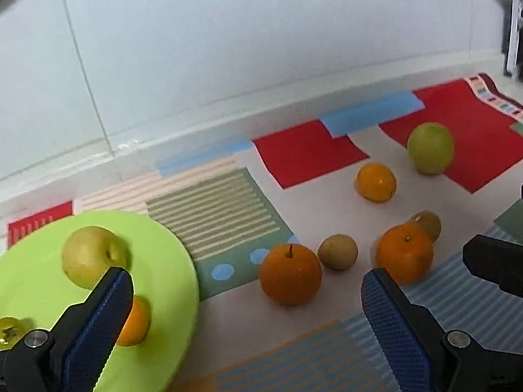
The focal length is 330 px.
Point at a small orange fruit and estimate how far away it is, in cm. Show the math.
Pixel: (291, 274)
Opposite edges: (290, 243), (290, 306)
Size in pixels = 306 - 243 = 63 px
Actual size ~ 4.0 cm
Distance = focal length * actual size / size in pixels = 330 * 4.0 / 63 = 21.0 cm
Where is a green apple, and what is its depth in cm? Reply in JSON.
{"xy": [429, 142], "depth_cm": 27.8}
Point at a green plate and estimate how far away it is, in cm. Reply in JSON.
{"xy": [26, 284], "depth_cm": 23.7}
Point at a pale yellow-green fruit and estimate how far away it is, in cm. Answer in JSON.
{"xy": [92, 250], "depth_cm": 21.5}
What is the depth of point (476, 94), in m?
0.419
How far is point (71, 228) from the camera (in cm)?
27.9
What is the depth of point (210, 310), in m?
0.214
